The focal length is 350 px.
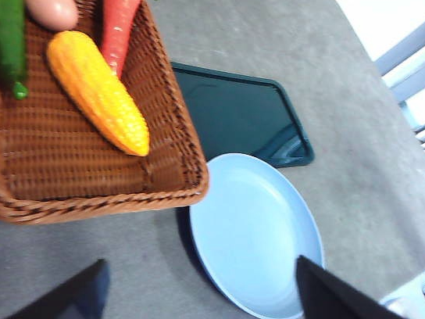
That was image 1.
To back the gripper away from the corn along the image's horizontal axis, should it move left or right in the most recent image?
right
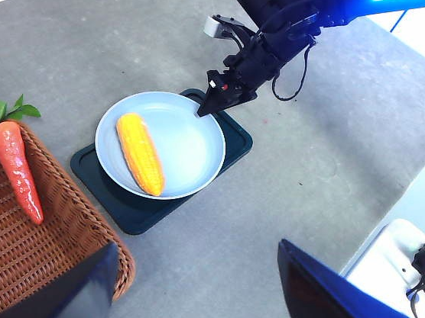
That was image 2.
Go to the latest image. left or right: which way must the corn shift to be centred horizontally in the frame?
right
